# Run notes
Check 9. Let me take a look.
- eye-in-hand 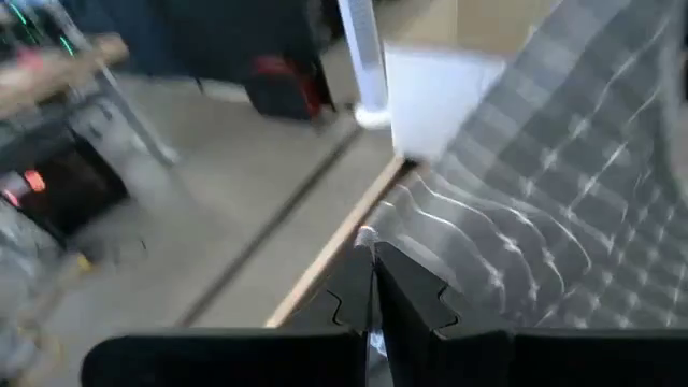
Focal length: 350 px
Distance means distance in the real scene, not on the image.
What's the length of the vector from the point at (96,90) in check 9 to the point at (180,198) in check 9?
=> 3.1ft
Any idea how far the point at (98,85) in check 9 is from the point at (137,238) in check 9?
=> 3.6ft
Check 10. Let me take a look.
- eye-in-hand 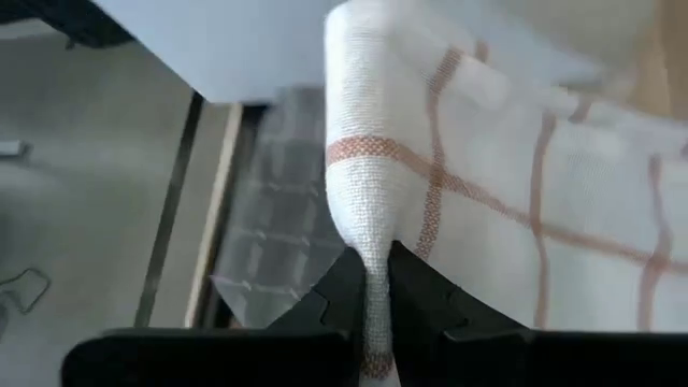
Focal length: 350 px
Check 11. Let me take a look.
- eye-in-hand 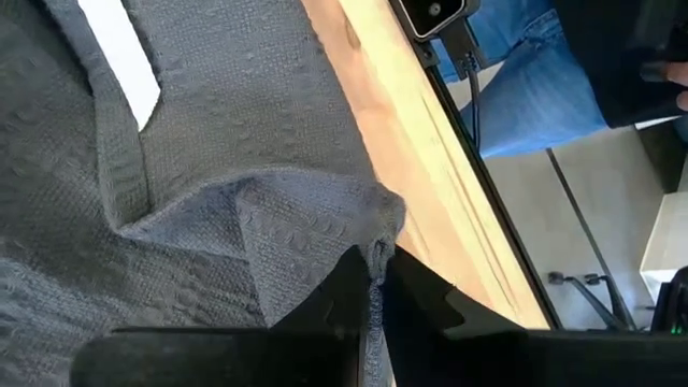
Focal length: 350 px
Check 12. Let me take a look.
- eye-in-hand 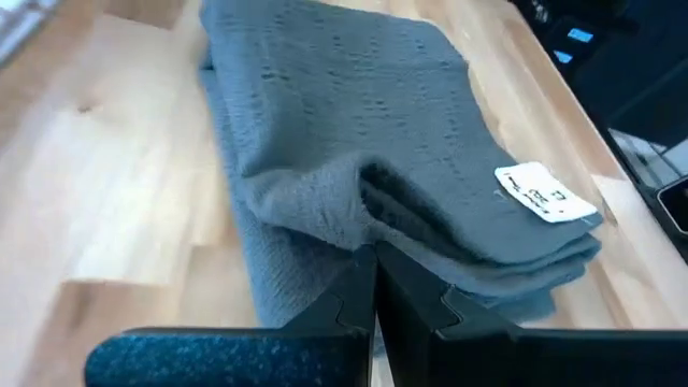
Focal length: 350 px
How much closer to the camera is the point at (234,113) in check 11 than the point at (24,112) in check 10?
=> 5.6ft
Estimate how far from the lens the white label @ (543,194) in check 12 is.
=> 0.7ft
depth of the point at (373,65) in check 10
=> 0.4ft
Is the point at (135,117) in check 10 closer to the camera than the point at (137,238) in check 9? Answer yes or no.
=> Yes
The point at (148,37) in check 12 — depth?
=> 0.7ft
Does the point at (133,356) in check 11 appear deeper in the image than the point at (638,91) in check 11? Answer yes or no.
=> No
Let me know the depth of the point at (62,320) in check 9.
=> 5.4ft
